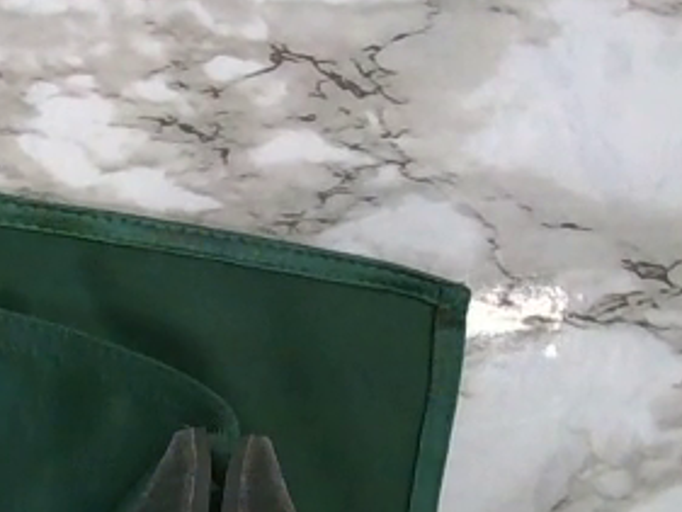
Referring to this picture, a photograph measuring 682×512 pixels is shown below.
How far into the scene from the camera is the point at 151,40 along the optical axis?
236 mm

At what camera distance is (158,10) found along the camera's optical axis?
237 millimetres

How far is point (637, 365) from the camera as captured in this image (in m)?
0.265

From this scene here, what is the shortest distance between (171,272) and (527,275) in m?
0.095

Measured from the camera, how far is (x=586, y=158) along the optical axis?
264 millimetres

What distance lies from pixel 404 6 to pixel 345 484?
12.4 cm

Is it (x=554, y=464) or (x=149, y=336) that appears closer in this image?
(x=149, y=336)

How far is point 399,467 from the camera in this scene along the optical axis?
0.807ft

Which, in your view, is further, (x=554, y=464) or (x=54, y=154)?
(x=554, y=464)

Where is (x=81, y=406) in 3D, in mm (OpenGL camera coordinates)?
(-60, -35, -215)

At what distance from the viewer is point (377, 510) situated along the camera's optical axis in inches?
9.59

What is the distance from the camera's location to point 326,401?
0.239m

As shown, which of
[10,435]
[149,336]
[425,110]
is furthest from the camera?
[425,110]

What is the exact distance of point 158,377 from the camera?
223mm

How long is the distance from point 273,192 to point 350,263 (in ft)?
0.087

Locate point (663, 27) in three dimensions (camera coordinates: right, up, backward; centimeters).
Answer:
(8.7, 6.1, -27.1)

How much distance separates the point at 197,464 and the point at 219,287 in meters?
0.110

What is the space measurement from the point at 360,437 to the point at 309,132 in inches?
3.11

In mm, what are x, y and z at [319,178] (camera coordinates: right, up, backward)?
(-6, 19, -245)

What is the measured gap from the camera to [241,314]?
235 millimetres

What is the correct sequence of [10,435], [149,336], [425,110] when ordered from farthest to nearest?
1. [425,110]
2. [149,336]
3. [10,435]

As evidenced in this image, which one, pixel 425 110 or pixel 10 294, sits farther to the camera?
pixel 425 110

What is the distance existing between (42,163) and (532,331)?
0.134 meters
